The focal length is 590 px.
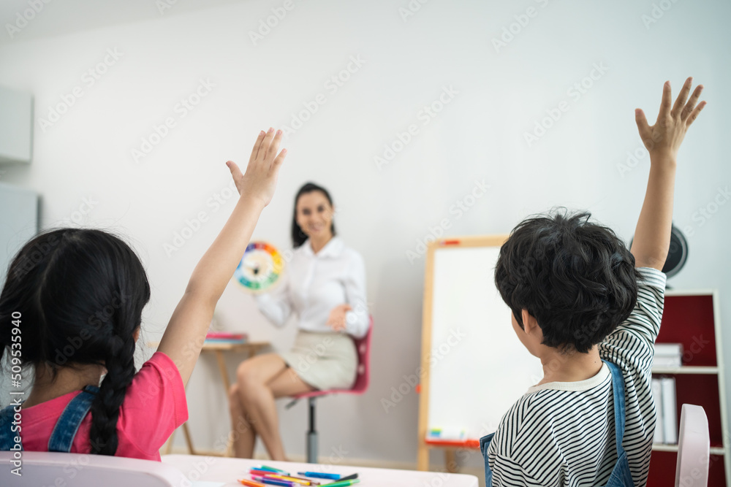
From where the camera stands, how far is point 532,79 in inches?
130

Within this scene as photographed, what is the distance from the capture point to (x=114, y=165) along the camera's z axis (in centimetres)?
423

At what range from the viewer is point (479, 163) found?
338 cm

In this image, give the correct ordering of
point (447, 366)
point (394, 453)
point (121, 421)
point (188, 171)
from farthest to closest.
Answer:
point (188, 171) > point (394, 453) > point (447, 366) > point (121, 421)

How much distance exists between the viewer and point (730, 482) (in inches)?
98.0

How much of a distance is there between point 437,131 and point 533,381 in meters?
1.55

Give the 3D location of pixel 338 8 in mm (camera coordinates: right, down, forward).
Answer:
(-174, -1495, 3727)

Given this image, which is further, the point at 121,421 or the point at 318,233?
the point at 318,233

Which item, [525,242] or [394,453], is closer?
[525,242]

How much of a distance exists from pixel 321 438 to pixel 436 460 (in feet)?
2.41

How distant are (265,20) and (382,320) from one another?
2122 mm

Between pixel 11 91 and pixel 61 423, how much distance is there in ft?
14.4

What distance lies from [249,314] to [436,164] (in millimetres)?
1519

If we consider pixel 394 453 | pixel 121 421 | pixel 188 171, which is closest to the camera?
pixel 121 421

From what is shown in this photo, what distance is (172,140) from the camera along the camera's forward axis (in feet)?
13.4

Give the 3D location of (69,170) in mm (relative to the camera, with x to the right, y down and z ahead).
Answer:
(-2186, -539, 4328)

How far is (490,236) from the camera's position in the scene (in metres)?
3.00

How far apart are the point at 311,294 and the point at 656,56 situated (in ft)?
7.26

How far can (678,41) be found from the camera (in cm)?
306

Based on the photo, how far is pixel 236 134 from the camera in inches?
154

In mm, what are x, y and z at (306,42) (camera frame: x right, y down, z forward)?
(-381, -1303, 3803)

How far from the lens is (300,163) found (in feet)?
12.3

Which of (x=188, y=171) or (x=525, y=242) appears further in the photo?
(x=188, y=171)
